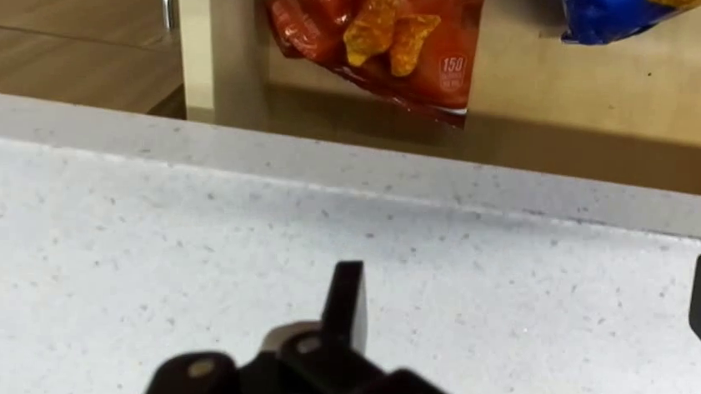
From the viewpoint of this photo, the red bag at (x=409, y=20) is 30.2cm away.
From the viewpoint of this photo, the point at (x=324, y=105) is 36.2cm away.
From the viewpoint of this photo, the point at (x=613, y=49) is 32.5cm away.
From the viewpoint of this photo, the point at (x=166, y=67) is 37.7cm away.
